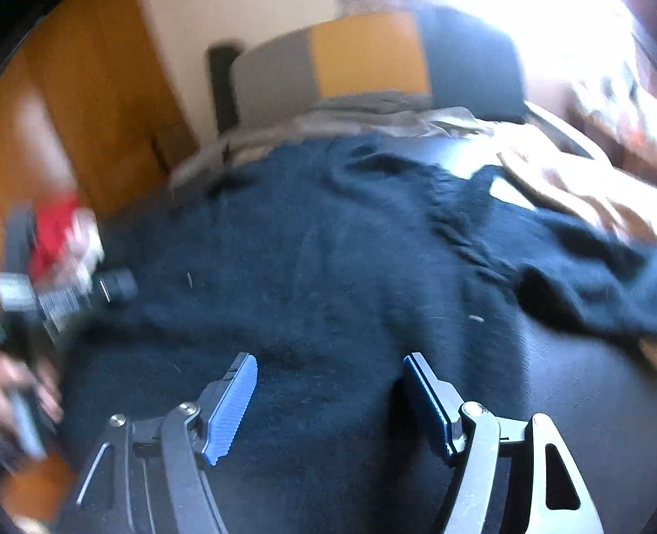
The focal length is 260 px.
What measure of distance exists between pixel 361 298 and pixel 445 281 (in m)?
0.06

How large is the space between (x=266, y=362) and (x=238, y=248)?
127 millimetres

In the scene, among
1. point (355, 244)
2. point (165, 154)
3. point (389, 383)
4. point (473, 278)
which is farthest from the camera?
point (165, 154)

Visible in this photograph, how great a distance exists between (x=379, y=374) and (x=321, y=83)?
94.8cm

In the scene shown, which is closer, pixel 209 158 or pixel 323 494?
pixel 323 494

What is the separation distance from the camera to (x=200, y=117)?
3.698 ft

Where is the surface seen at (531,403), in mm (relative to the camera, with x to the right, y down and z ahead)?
(104, 67, 87)

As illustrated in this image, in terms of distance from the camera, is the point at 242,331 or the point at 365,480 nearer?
the point at 365,480

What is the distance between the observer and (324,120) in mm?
711

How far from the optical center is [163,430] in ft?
0.17

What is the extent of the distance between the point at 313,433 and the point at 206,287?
0.15 m

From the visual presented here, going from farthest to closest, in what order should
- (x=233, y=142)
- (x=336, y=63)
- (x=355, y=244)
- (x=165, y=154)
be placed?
(x=165, y=154), (x=233, y=142), (x=336, y=63), (x=355, y=244)

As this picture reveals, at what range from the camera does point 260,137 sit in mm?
790

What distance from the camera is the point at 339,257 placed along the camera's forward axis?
18.9cm

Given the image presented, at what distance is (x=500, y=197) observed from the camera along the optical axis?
0.701ft

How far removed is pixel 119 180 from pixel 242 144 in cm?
62.0

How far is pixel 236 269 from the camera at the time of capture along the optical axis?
21.0cm

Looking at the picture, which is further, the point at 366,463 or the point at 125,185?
the point at 125,185

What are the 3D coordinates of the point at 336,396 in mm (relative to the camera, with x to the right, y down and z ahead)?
(4, 66, 120)

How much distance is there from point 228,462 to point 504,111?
3.386ft

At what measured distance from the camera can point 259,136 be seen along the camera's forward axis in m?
0.81

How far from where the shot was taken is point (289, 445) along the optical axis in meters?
0.10

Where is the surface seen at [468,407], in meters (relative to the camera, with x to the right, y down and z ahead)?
(0.047, 0.046, 0.067)
